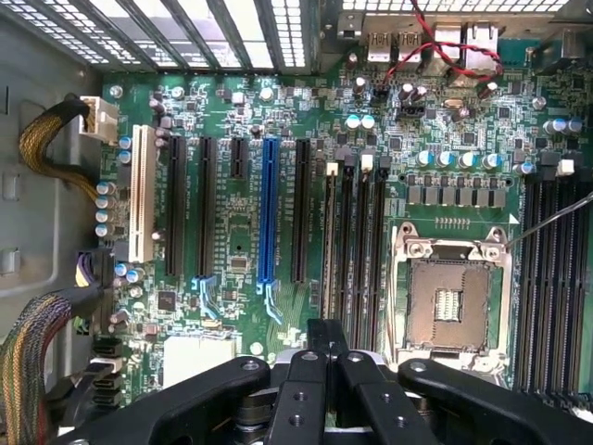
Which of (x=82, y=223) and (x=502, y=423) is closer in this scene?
(x=502, y=423)

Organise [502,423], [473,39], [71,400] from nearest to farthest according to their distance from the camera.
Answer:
[502,423] → [473,39] → [71,400]

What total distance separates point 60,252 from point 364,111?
0.682ft

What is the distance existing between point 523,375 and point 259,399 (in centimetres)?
20.6

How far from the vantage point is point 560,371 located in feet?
0.74

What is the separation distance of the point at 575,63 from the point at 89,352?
1.191 ft

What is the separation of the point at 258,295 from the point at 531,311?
0.571 feet

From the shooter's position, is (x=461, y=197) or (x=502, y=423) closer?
(x=502, y=423)

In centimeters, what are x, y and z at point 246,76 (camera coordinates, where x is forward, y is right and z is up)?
(23.6, -3.2, 9.8)

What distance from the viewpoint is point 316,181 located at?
9.25 inches

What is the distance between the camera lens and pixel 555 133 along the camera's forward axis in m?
0.23

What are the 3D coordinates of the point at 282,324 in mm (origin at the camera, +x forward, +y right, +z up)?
(239, -9, -64)

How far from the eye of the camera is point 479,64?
199 millimetres

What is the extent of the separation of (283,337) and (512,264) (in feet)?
0.51

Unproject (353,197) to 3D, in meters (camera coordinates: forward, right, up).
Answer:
(0.234, 0.037, 0.019)

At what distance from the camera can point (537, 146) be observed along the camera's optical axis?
8.92 inches

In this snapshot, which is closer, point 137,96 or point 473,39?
point 473,39

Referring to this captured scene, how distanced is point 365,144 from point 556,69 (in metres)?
0.12

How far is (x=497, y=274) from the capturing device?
23.1cm

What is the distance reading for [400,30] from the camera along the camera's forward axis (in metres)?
0.21

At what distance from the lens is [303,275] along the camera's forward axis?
0.757 feet

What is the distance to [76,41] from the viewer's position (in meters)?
0.20

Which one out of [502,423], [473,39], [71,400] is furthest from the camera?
[71,400]
